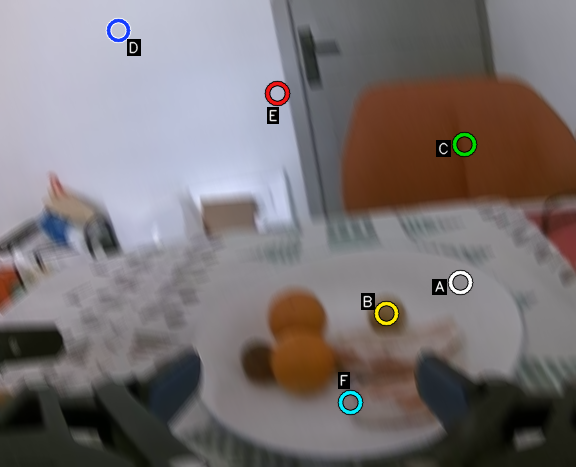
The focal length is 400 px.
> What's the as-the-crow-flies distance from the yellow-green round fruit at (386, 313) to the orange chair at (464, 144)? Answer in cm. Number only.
56.4
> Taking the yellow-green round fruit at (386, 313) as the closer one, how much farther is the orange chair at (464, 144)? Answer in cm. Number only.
44.0
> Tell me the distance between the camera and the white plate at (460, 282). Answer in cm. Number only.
26.0
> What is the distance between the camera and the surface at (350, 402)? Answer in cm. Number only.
20.3
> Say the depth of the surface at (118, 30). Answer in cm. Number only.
154.1
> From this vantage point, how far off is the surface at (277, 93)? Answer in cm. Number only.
159.6
